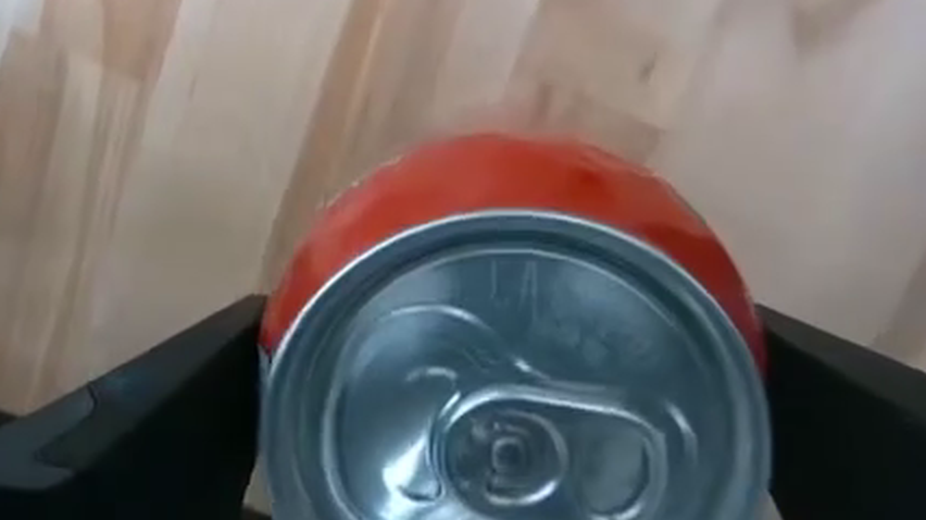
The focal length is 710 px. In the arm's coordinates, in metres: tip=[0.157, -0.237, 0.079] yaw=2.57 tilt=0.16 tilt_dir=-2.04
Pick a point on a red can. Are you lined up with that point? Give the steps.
Red can: pixel (509, 377)
Going straight down, the gripper lands at: (499, 327)
Gap right in the picture ≈ -0.002 m
Gap up in the picture ≈ 0.006 m, after correcting for the viewing angle (in raw pixels, the point is below the landing spot)
Picture right, in the arm's axes = (cos(yaw), sin(yaw)) = (cos(2.57), sin(2.57)) = (-0.841, 0.541)
Picture up, in the arm's axes = (-sin(yaw), cos(yaw)) = (-0.541, -0.841)
Move = gap right · picture right + gap up · picture up = -0.002 · (-0.841, 0.541) + 0.006 · (-0.541, -0.841) = (-0.002, -0.006) m
New position = tip + move = (0.157, -0.237) + (-0.002, -0.006) = (0.155, -0.243) m
Length of the move = √((-0.002)² + (-0.006)²) = 0.006 m
Lined up (within 0.02 m)? 0.006 < 0.02, so yes
